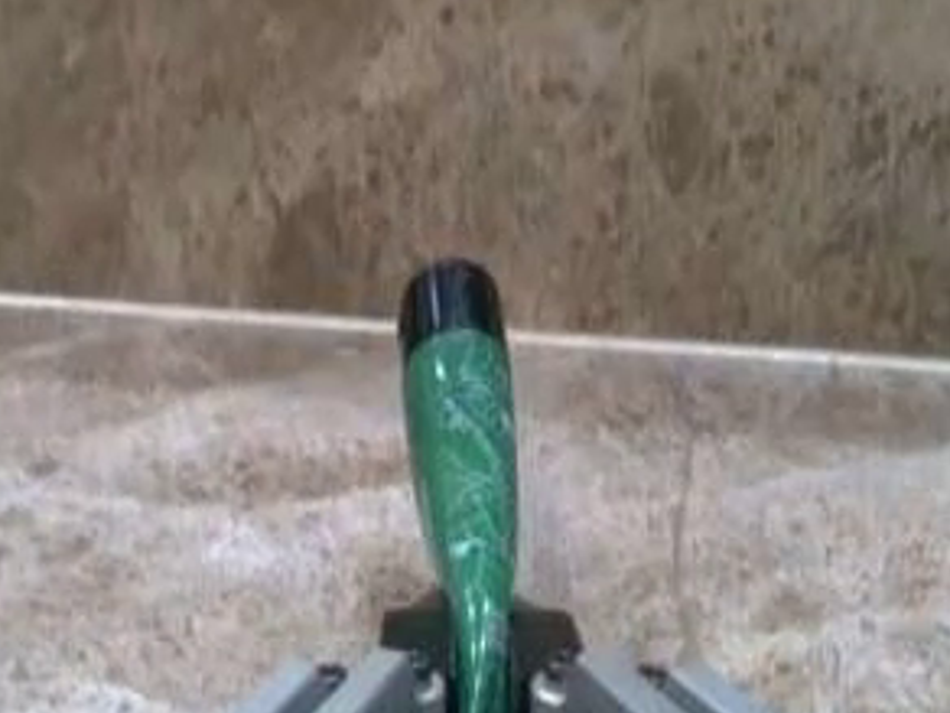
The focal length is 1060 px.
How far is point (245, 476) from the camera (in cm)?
30.1
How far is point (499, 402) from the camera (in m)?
0.228
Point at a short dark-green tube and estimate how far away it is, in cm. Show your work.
Position in the image: (460, 476)
Edge pixels: (422, 514), (519, 506)
Size in pixels = sqrt((519 - 422)**2 + (514 - 506)**2) = 97 px
True size ~ 1.9 cm
Distance from the camera = focal length * true size / size in pixels = 1060 * 1.9 / 97 = 20.8 cm
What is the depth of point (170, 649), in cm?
24.3
